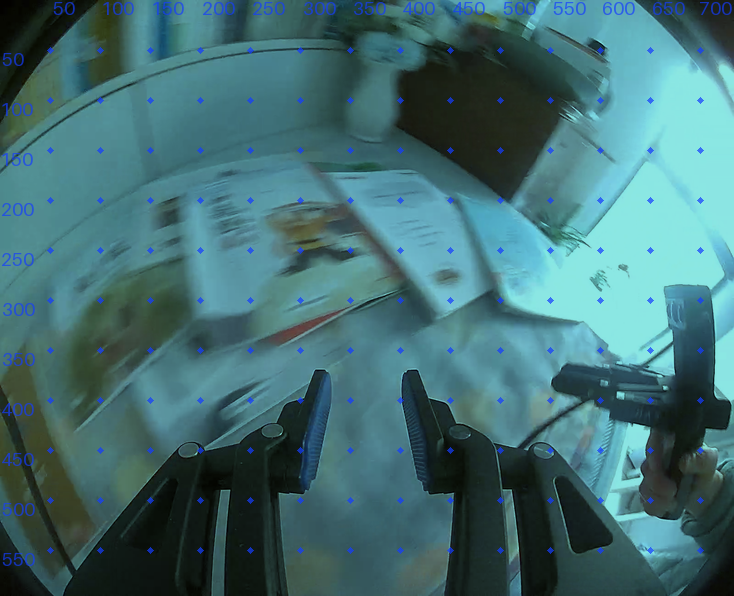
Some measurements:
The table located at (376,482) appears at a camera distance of 7 inches.
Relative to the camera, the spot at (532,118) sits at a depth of 13 inches.
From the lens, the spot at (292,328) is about 8 inches away.
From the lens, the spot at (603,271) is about 51 inches away.
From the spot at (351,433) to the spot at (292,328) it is 4 inches.
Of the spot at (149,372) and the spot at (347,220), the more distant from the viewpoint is the spot at (347,220).
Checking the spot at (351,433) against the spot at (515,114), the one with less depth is the spot at (351,433).
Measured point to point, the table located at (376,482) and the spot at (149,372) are 8 inches apart.
